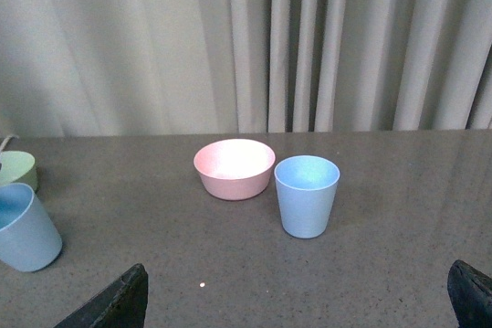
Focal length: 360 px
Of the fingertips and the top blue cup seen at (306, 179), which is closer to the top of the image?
the top blue cup seen at (306, 179)
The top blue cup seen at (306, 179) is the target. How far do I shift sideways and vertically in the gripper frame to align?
4.1 cm to the right and 15.3 cm down
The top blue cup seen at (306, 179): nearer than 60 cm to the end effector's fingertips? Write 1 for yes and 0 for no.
1
